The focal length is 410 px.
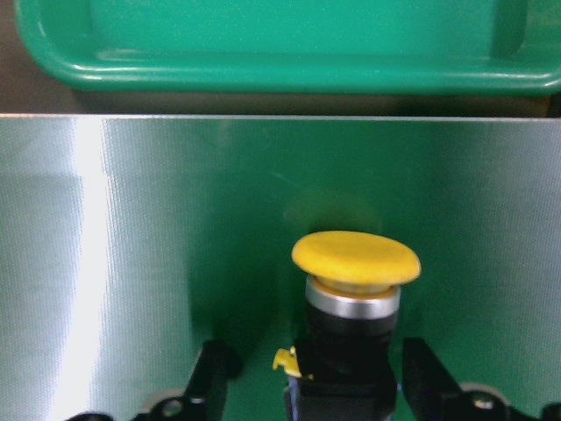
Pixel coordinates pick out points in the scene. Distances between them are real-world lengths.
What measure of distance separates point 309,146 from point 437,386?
82mm

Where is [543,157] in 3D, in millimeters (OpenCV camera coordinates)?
(89, -18, 139)

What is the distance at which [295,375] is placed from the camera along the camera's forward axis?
12.6cm

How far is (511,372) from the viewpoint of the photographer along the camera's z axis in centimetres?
15.0

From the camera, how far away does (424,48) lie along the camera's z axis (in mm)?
198

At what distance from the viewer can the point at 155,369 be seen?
14.2 cm

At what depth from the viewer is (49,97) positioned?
192mm

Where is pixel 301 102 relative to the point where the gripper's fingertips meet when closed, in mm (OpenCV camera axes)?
(-2, -110, 37)

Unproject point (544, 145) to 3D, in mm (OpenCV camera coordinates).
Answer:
(89, -22, 138)

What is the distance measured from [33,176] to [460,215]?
14.1 centimetres

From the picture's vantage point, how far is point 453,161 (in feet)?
0.45

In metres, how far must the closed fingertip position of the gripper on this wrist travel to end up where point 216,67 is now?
0.12

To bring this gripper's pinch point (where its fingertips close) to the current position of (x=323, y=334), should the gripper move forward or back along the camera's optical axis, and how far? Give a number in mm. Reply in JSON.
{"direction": "back", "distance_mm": 38}

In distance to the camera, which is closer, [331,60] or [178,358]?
[178,358]

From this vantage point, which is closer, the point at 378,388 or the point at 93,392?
the point at 378,388

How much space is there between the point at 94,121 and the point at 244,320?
0.268 ft

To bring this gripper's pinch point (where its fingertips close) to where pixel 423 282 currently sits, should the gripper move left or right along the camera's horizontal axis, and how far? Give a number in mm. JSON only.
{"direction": "right", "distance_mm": 38}

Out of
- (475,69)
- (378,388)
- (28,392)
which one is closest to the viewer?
(378,388)

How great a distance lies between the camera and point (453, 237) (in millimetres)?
141

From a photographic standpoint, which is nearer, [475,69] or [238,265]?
[238,265]

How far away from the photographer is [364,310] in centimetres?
11.8

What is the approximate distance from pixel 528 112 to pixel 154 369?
21.1cm

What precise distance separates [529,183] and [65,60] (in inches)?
7.22

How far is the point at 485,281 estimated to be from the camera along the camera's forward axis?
144 millimetres

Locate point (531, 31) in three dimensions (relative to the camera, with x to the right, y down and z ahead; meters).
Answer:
(0.121, -0.087, 0.196)

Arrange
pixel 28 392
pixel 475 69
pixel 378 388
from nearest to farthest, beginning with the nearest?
pixel 378 388
pixel 28 392
pixel 475 69

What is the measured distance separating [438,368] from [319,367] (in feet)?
0.12
